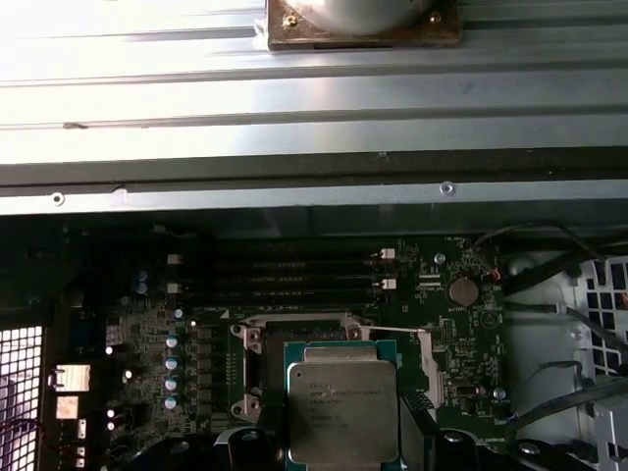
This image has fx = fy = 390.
### Depth-wise, which is further back, the spot at pixel (292, 40) or the cpu located at (343, 406)?
the spot at pixel (292, 40)

### what's the real distance the spot at pixel (451, 325) to the cpu located at (343, 406)
15.6 cm

### Depth reading at the spot at pixel (451, 325)?
27.3 cm

### What's the spatial distance between the spot at pixel (546, 271) and the spot at pixel (587, 272)?
2.7 cm

### What's the depth to the spot at pixel (587, 272)?
27.7 cm

### Depth-wise, the spot at pixel (315, 76) or the spot at pixel (295, 445): which comes first?
the spot at pixel (295, 445)

### In this picture, how far from the camera is the spot at pixel (30, 95)?
32.5 cm

